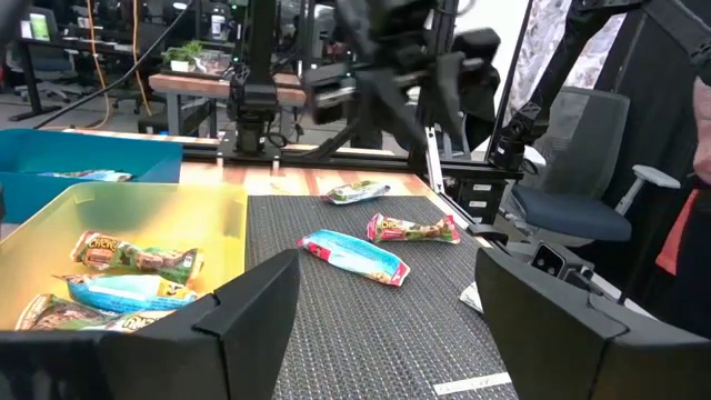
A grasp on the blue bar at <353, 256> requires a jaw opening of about 4 cm.
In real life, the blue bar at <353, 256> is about 14 cm long.
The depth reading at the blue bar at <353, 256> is 42 cm.
